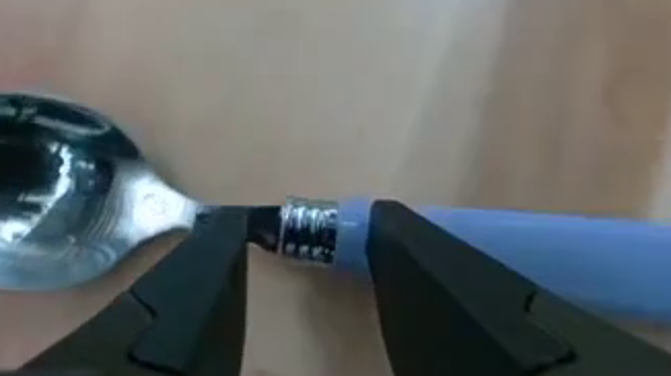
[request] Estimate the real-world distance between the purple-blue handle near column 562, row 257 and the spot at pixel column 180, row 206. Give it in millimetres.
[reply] 62
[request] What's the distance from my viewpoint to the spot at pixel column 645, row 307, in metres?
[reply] 0.115
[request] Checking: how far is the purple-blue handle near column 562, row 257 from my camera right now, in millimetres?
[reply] 113
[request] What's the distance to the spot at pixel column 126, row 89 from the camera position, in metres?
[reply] 0.109
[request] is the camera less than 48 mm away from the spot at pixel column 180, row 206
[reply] No
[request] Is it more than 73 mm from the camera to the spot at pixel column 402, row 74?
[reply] Yes
